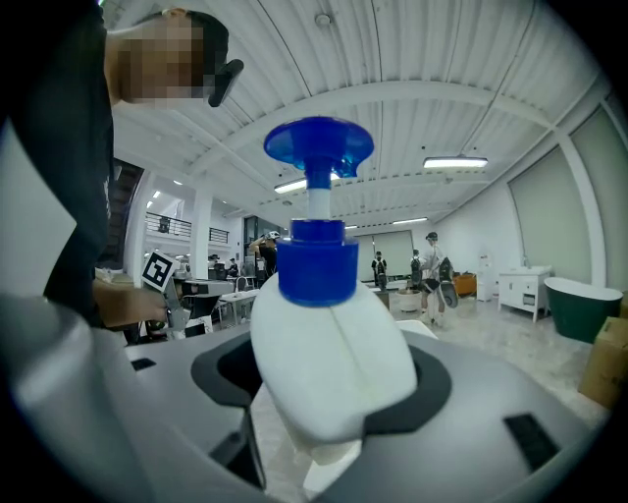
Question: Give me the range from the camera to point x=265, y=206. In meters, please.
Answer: 3.65 meters

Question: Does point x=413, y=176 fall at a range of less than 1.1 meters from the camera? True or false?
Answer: false

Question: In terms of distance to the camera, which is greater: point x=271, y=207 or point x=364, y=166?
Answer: point x=271, y=207

